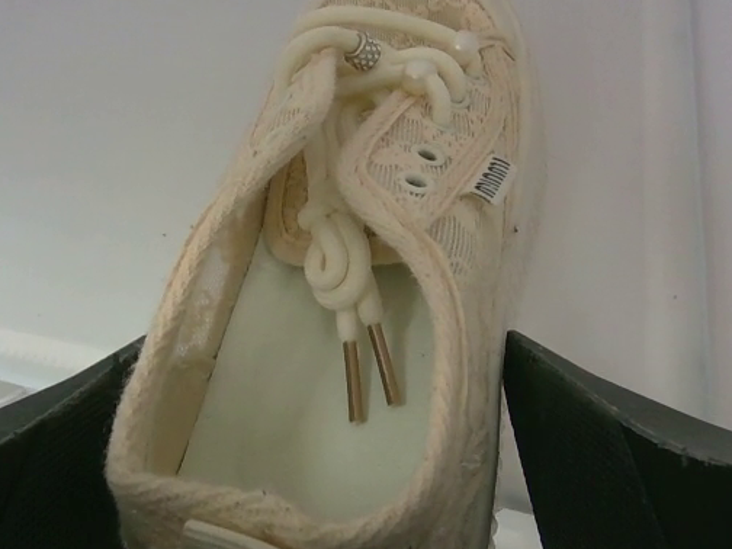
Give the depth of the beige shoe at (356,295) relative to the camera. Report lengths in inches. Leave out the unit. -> 4.9
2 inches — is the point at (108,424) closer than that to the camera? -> no
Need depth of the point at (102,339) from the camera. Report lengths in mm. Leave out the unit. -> 191
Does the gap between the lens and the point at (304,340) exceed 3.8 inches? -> yes
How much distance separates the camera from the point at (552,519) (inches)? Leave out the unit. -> 4.7
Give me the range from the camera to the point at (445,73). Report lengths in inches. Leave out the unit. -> 5.8
